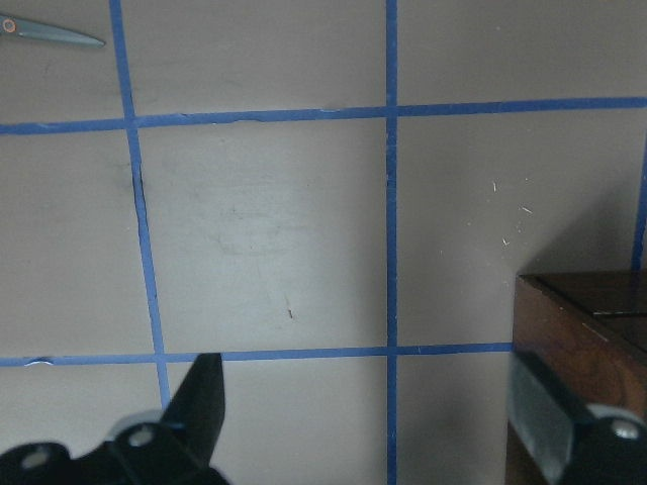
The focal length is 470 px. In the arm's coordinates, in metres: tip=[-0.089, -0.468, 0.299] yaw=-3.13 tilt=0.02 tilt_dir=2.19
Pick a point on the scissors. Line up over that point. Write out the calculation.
Scissors: pixel (12, 25)
Spot straight below the gripper: (347, 212)
Gap right in the image ≈ -0.290 m
Gap up in the image ≈ 0.171 m
Image right, in the arm's axes = (cos(yaw), sin(yaw)) = (cos(-3.13), sin(-3.13)) = (-1.000, -0.012)
Image up, in the arm's axes = (-sin(yaw), cos(yaw)) = (0.012, -1.000)
Move = gap right × image right + gap up × image up = -0.290 × (-1.000, -0.012) + 0.171 × (0.012, -1.000) = (0.292, -0.168) m
Goal = tip + move = (-0.089, -0.468) + (0.292, -0.168) = (0.203, -0.636) m
Length of the move = √(0.292² + (-0.168)²) = 0.337 m
Already lined up (within 0.02 m)? 0.337 ≥ 0.02, so no
